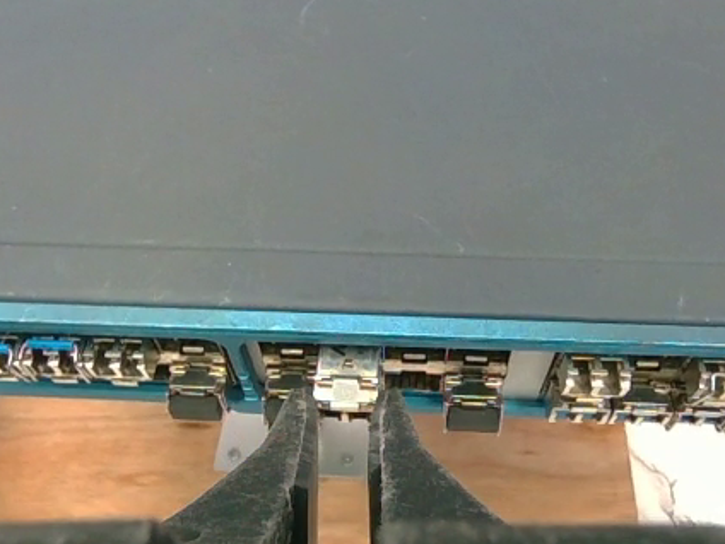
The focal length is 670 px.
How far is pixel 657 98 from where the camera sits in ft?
0.598

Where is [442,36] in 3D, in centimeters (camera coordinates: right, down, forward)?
(2.3, -6.8, 20.0)

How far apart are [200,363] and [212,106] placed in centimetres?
7.1

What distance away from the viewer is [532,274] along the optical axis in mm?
151

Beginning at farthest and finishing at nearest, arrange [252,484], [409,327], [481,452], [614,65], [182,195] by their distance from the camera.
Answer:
[481,452]
[614,65]
[182,195]
[409,327]
[252,484]

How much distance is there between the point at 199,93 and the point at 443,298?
0.093 metres

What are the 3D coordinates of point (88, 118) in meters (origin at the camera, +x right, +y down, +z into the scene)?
(-0.074, -0.041, 0.185)

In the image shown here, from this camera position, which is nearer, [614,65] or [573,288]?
[573,288]

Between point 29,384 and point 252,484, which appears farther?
point 29,384

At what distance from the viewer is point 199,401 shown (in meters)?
0.160

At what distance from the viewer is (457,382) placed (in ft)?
0.508

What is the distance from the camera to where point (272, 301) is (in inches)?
5.89

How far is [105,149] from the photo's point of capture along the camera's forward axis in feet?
0.583

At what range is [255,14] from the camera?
0.681 feet

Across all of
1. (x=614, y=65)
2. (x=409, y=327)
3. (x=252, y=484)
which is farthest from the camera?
(x=614, y=65)

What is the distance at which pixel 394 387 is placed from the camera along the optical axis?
0.522ft

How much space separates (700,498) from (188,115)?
0.399 m

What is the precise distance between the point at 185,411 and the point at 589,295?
0.099 meters

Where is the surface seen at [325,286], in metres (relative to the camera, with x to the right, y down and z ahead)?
(-0.008, 0.003, 0.151)

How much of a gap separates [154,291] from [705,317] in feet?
0.402

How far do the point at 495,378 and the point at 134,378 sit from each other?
3.38 inches

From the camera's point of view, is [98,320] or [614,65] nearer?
[98,320]

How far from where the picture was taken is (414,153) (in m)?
0.173
